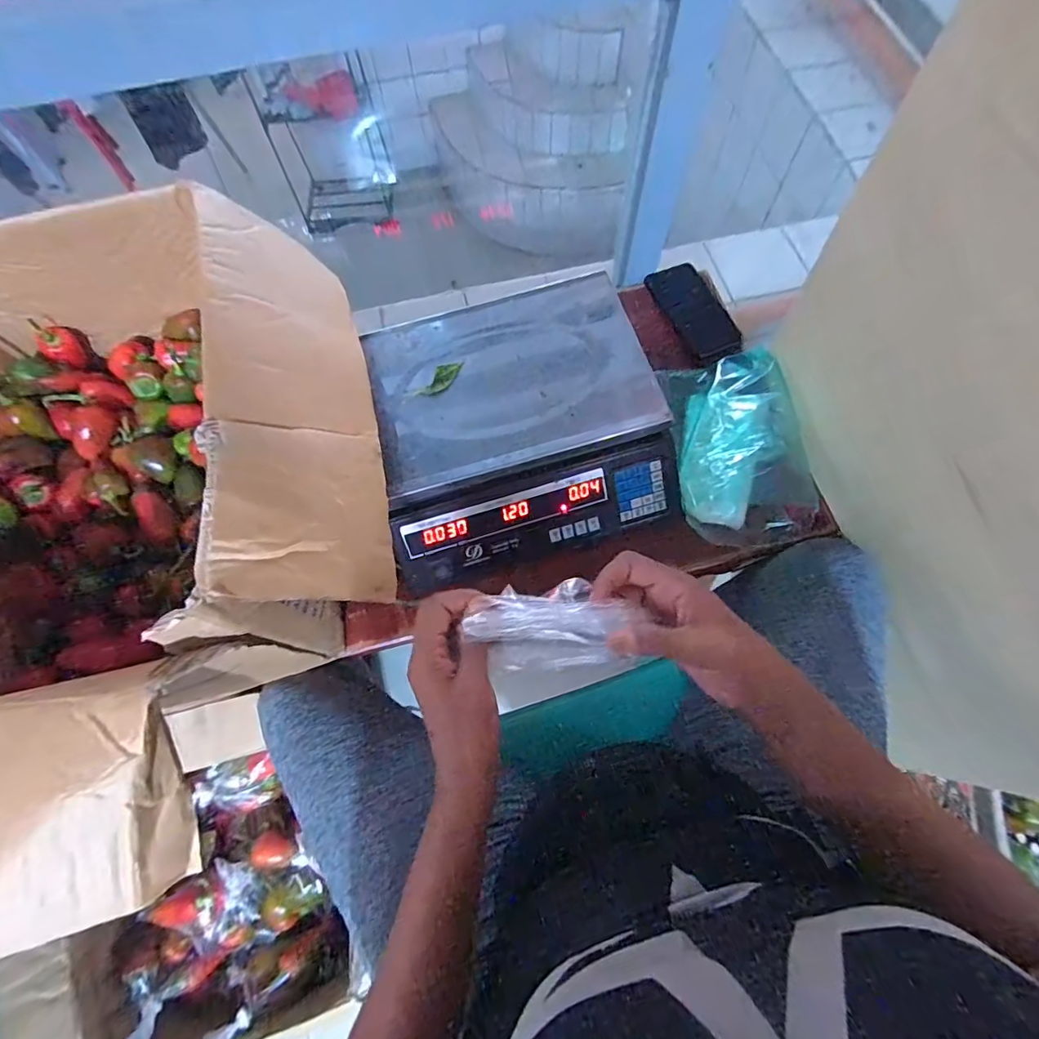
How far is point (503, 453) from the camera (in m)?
0.545
